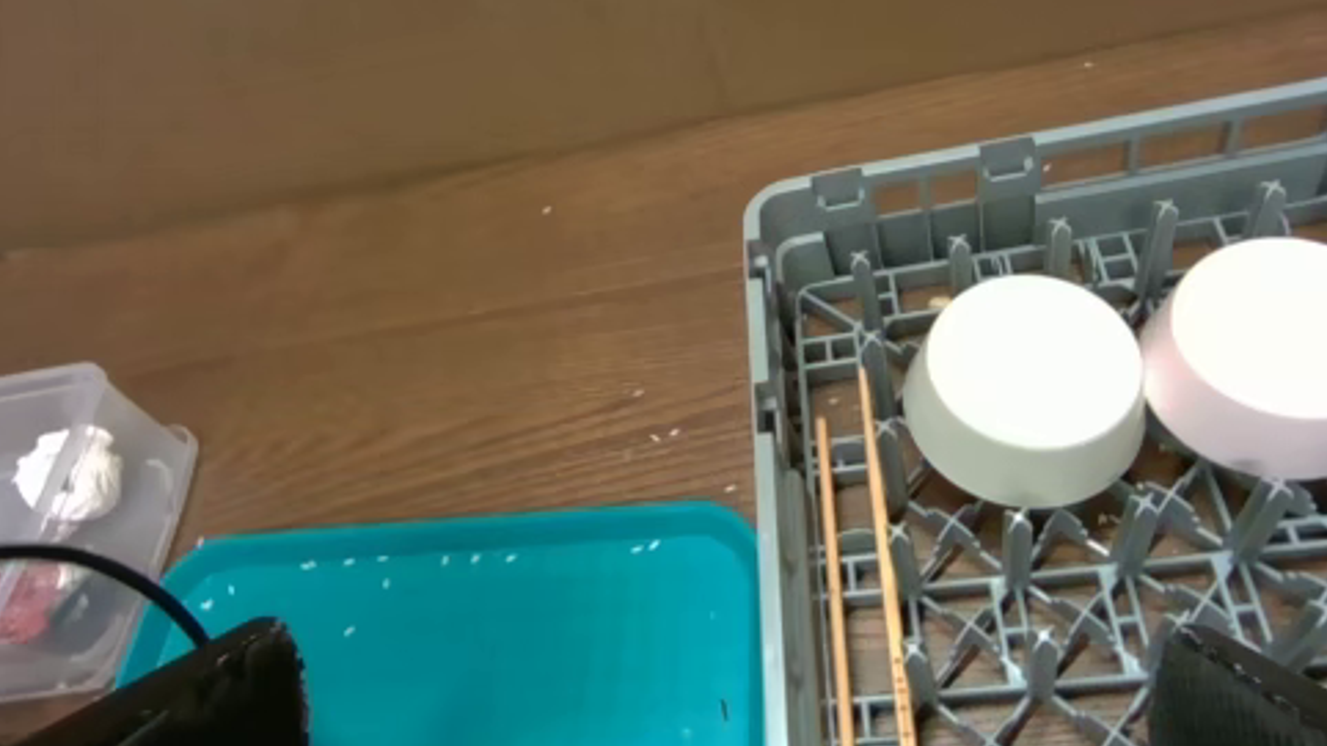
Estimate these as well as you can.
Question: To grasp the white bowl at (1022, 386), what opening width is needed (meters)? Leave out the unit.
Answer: 0.108

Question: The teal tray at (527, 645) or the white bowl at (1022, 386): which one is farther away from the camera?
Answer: teal tray

